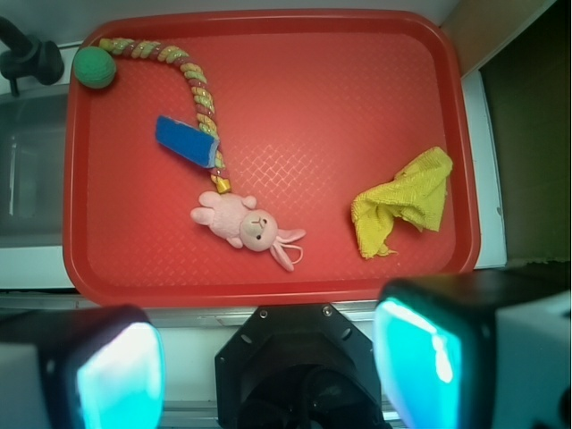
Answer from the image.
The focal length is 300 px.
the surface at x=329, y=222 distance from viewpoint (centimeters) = 29.4
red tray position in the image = x=357, y=108
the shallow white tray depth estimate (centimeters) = not visible
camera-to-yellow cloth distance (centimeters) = 24.7
